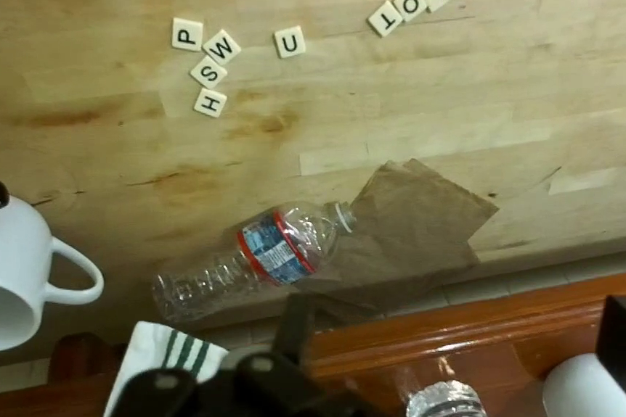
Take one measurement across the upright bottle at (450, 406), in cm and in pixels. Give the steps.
True size ≈ 6.4 cm
Opposite edges: (406, 413), (480, 402)
Apparent size = √((480 − 406)² + (413 − 402)²) = 75 px
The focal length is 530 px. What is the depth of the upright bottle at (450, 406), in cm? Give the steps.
Depth = focal length × true size ÷ apparent size = 530 × 6.4 ÷ 75 = 45.2 cm
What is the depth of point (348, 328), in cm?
43.6
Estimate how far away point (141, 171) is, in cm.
42.2
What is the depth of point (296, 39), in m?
0.373
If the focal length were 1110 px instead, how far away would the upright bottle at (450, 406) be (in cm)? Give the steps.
Depth = focal length × true size ÷ apparent size = 1110 × 6.4 ÷ 75 = 94.7 cm
